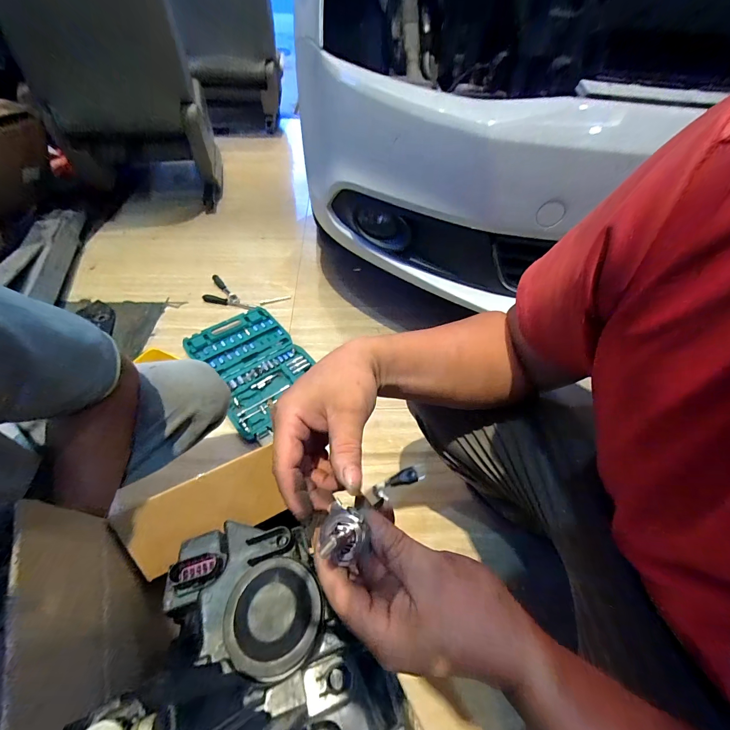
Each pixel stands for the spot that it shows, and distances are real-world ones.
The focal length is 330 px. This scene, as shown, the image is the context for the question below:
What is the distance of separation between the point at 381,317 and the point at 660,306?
90.0 cm

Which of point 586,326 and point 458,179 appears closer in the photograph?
point 586,326

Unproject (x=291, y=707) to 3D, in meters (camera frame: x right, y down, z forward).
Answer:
(-0.047, 0.219, 0.212)

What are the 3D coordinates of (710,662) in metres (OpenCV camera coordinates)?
(0.225, 0.193, 0.216)

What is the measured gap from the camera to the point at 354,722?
7.14 inches

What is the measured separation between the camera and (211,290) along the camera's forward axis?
1104 mm

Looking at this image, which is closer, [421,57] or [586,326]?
[586,326]

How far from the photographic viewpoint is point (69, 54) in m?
1.072

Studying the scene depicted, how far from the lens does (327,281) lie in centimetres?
115.2

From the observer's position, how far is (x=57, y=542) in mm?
314

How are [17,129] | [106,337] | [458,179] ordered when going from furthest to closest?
[17,129] → [458,179] → [106,337]

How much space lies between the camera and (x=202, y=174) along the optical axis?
1442mm

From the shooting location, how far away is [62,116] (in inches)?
49.32

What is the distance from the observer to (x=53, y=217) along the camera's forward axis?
3.865 feet

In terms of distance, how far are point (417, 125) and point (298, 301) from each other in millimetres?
637

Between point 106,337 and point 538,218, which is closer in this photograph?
point 106,337

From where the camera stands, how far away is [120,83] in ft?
3.760

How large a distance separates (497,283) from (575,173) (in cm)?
23.4

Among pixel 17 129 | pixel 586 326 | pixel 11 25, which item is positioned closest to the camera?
pixel 586 326

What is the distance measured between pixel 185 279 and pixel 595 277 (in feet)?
4.089

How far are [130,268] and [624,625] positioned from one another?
1.517 m

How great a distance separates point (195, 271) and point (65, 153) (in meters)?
0.841

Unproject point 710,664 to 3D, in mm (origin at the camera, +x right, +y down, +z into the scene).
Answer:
(226, 196, 217)
